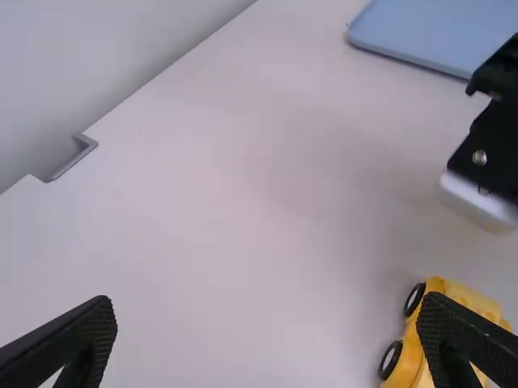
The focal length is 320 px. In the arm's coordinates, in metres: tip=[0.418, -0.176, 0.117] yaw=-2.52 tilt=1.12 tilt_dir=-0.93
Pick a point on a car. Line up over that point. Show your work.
Car: at (403, 365)
Where the gripper would land: (278, 384)
Gap right in the picture ~ 0.077 m
Gap up in the picture ~ 0.005 m
Picture right, in the arm's axes = (cos(yaw), sin(yaw)) = (cos(-2.52), sin(-2.52)) = (-0.813, -0.582)
Picture up, in the arm's axes = (-sin(yaw), cos(yaw)) = (0.582, -0.813)
Move = gap right * picture right + gap up * picture up = 0.077 * (-0.813, -0.582) + 0.005 * (0.582, -0.813) = (-0.060, -0.049) m
New position = tip + move = (0.418, -0.176) + (-0.060, -0.049) = (0.358, -0.225) m
Length of the move = sqrt((-0.060)**2 + (-0.049)**2) = 0.077 m
Lined up already (within 0.02 m)? 0.077 >= 0.02, so no
